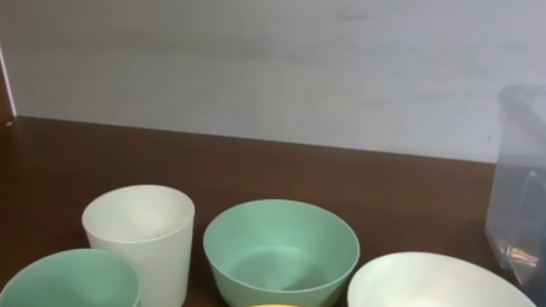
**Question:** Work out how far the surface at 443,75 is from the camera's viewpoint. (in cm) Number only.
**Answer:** 57.6

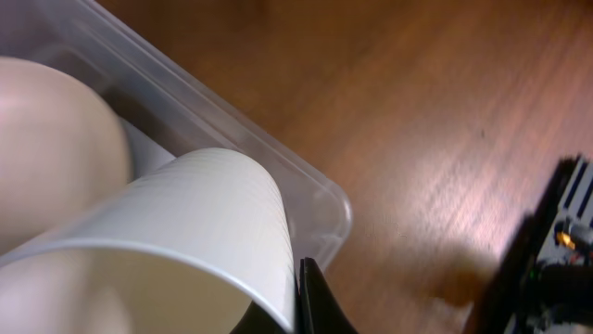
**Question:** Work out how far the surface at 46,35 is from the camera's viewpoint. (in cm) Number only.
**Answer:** 35.3

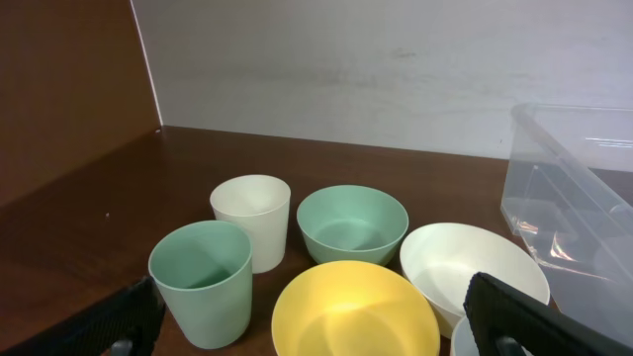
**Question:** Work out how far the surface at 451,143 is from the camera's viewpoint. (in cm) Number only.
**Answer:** 58.7

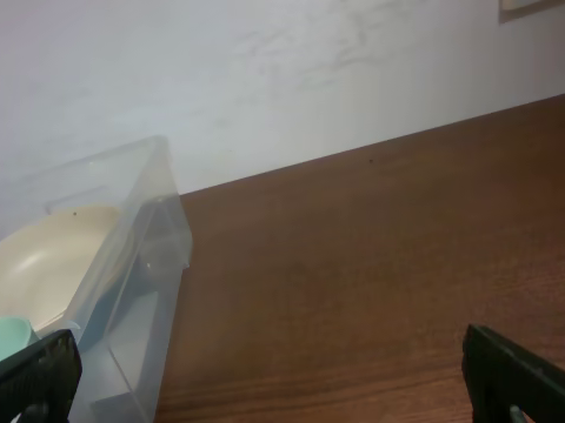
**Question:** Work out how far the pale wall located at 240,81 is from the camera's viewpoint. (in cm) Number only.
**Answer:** 55.5

